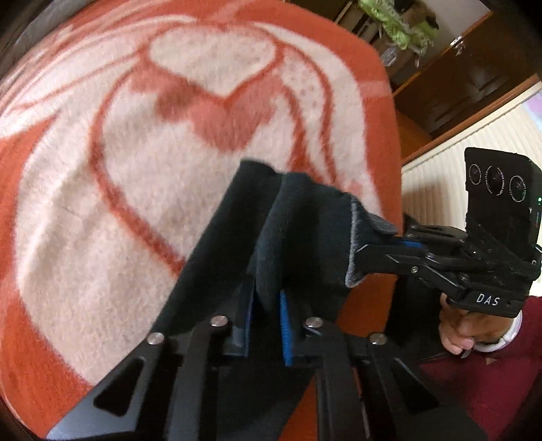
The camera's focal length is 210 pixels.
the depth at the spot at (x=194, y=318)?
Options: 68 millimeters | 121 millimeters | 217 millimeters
121 millimeters
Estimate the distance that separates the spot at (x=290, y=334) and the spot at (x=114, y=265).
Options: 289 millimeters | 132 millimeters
132 millimeters
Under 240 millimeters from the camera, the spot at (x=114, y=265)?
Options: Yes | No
Yes
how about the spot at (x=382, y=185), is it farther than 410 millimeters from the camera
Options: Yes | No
No
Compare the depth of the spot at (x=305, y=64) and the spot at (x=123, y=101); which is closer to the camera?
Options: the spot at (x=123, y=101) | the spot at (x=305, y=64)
the spot at (x=123, y=101)
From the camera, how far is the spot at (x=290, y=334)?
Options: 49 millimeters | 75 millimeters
75 millimeters
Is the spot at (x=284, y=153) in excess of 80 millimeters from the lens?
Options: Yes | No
Yes
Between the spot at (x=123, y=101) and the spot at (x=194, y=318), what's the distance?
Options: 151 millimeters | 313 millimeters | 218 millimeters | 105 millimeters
218 millimeters
